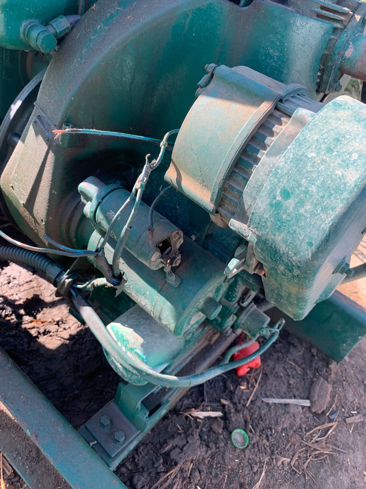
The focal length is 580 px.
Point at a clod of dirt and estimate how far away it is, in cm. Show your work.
Position in the image: (319, 395)
Endpoints: (317, 413), (322, 377)
Size in the image = √((322 - 317)² + (413 - 377)²) = 36 px
True size ≈ 5.3 cm
Distance from the camera = focal length × true size / size in the image = 580 × 5.3 / 36 = 85.4 cm
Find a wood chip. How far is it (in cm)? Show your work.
Position in the image: (288, 401)
Endpoints: (262, 399), (310, 403)
Size in the image = √((310 - 262)² + (403 - 399)²) = 48 px
True size ≈ 6.9 cm
Distance from the camera = focal length × true size / size in the image = 580 × 6.9 / 48 = 83.4 cm
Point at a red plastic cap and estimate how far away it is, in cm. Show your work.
Position in the image: (246, 353)
Endpoints: (241, 376), (254, 341)
Size in the image = √((254 - 241)² + (376 - 341)²) = 37 px
True size ≈ 5.4 cm
Distance from the camera = focal length × true size / size in the image = 580 × 5.4 / 37 = 84.6 cm
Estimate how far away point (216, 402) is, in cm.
81.3
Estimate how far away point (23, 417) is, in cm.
60.7
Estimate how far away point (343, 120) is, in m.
0.51
